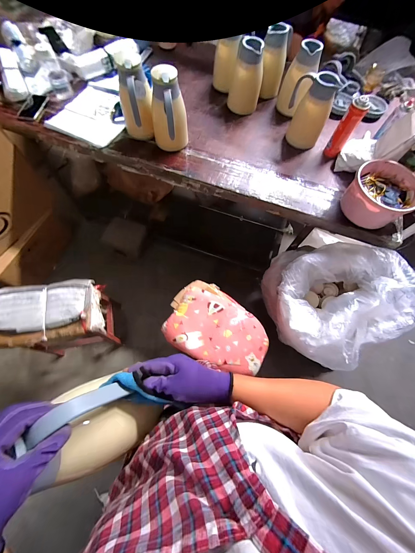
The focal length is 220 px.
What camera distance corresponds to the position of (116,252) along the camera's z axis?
142.8 cm

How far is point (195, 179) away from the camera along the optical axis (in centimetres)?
92.3

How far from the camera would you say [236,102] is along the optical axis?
1.06 meters

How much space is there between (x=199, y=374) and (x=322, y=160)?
1141mm

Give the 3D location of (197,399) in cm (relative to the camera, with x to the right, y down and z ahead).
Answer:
(-1.6, 19.6, 35.6)

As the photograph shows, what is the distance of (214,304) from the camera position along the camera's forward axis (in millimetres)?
904

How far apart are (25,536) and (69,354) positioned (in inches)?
30.31

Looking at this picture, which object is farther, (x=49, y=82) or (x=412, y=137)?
(x=49, y=82)

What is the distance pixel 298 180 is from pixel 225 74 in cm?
66.8

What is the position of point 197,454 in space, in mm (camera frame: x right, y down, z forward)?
(-11, 199, 248)

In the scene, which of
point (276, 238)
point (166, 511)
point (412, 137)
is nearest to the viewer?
point (166, 511)

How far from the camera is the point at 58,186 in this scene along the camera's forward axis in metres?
1.34

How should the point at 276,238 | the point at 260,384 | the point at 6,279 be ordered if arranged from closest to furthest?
the point at 260,384 < the point at 6,279 < the point at 276,238

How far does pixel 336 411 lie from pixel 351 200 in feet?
2.61

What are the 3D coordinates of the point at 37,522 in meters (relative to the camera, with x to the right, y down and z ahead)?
(-0.791, 1.146, 1.036)

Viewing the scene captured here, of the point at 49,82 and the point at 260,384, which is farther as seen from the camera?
the point at 49,82

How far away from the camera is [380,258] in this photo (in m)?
0.83

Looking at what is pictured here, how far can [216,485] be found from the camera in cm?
20.9

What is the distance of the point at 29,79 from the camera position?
3.524 feet

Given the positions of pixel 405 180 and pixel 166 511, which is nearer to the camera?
pixel 166 511

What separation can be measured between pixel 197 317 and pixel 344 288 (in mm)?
670

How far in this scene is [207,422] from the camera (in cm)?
28.7

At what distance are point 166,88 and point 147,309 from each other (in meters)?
1.14
